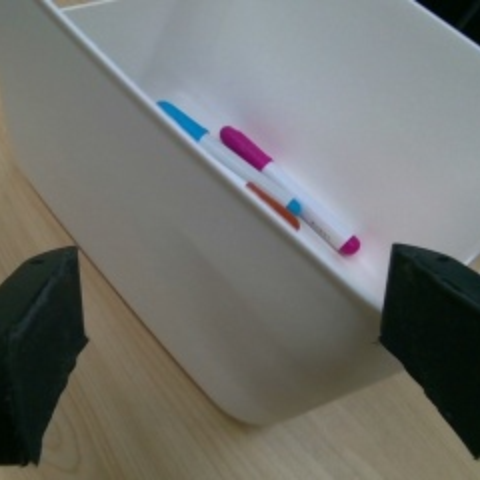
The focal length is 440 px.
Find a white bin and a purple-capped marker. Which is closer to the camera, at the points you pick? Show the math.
White bin: pixel (427, 145), depth ≈ 25.8 cm
Purple-capped marker: pixel (315, 215), depth ≈ 31.5 cm
Depths: 25.8 < 31.5
Answer: white bin
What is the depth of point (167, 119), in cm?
14.1
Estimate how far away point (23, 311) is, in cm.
7.1
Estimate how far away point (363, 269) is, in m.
0.309
